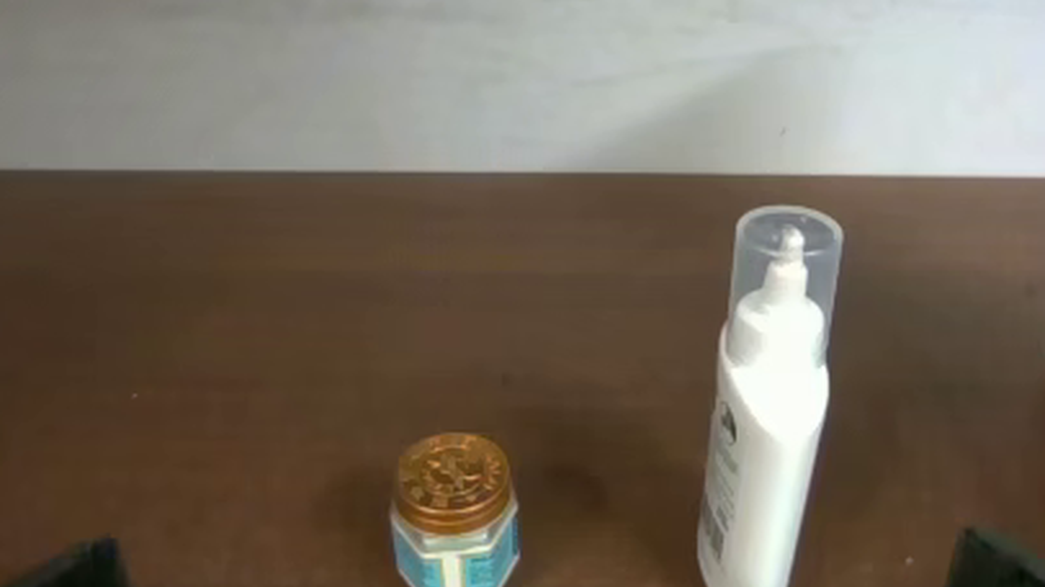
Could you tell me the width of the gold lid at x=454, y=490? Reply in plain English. The width of the gold lid at x=454, y=490 is 1.5 inches.
